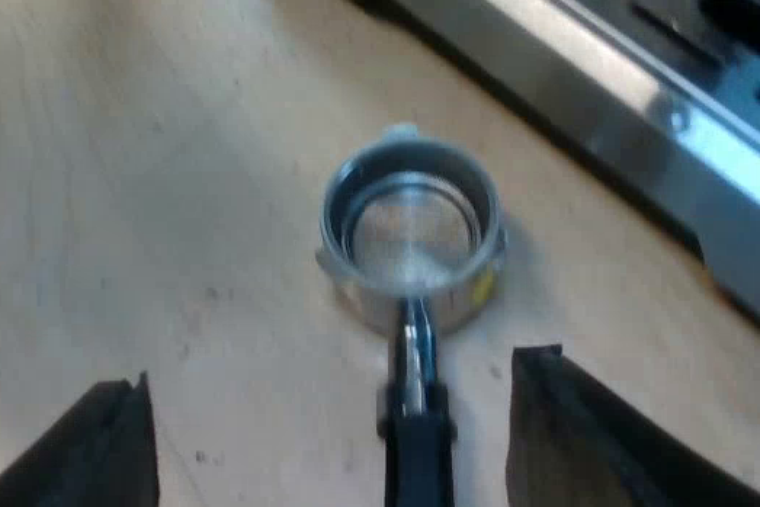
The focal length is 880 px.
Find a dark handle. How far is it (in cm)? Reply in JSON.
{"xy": [419, 464], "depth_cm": 27.3}
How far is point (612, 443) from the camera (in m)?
0.094
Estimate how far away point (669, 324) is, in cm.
31.5
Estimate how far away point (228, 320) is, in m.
0.325
